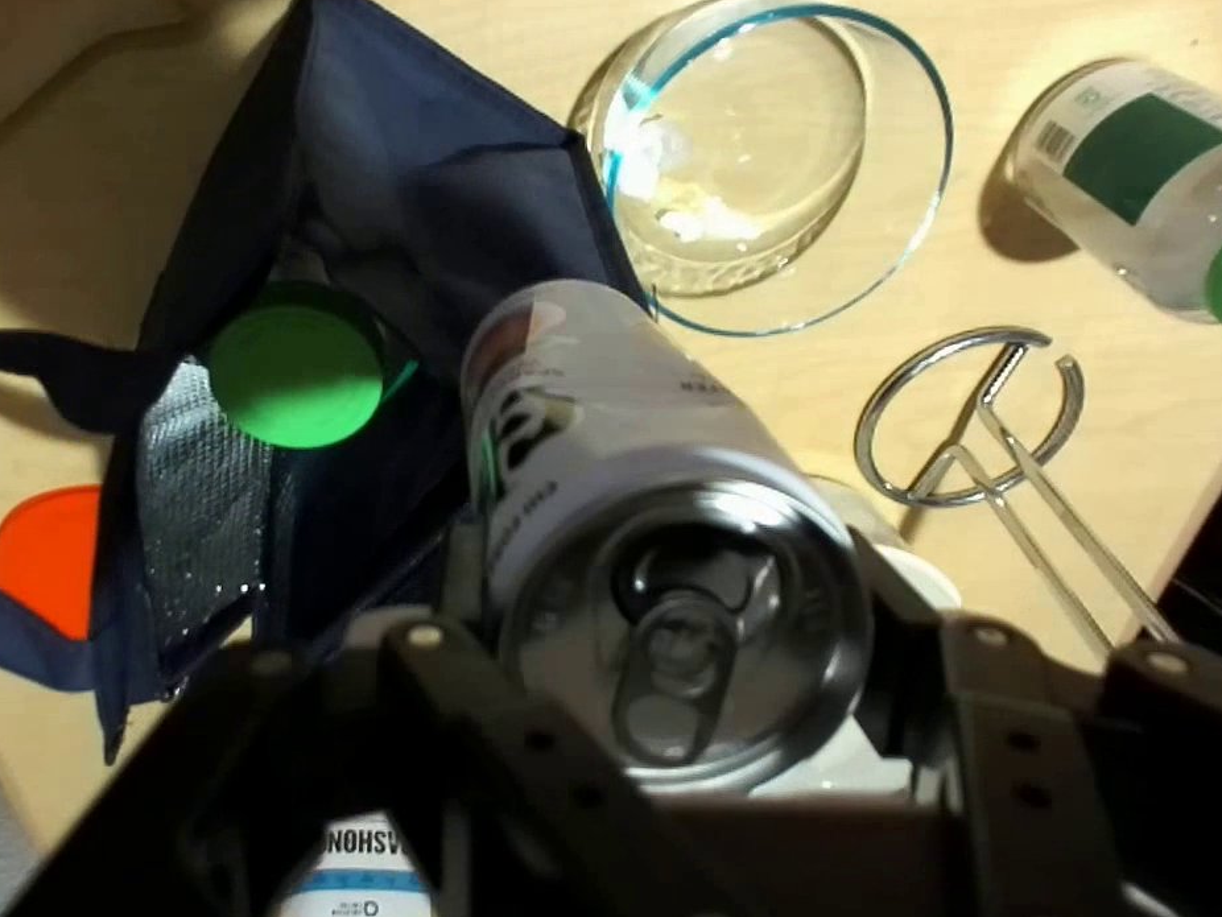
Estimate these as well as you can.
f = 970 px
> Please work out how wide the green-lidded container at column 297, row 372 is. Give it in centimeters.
6.2 centimeters
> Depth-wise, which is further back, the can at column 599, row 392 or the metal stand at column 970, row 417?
the metal stand
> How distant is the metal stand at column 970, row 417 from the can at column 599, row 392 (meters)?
0.526 meters
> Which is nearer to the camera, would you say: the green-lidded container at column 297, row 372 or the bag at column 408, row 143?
the green-lidded container
